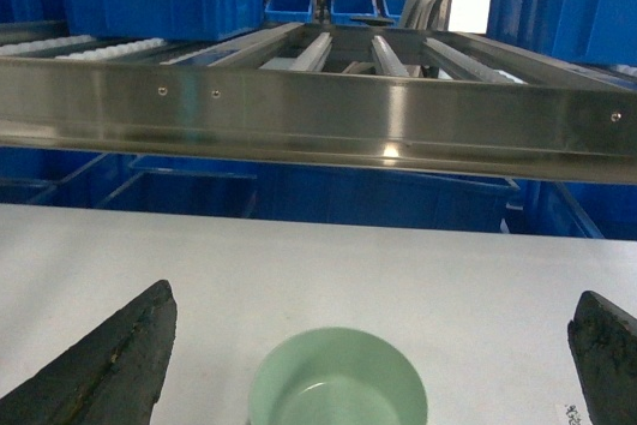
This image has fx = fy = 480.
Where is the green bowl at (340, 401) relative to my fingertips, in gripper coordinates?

Left: 0.3 centimetres, down: 25.7 centimetres and forward: 16.3 centimetres

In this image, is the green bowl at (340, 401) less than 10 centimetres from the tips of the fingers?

Nope

